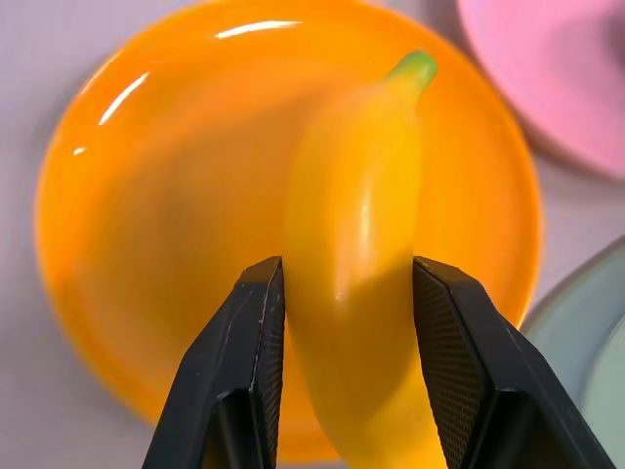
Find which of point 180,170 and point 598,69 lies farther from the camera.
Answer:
point 598,69
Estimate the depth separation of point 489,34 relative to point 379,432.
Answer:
about 0.11 m
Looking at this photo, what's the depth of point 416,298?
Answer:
about 0.10 m
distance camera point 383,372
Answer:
about 0.09 m
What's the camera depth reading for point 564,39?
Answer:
about 0.22 m
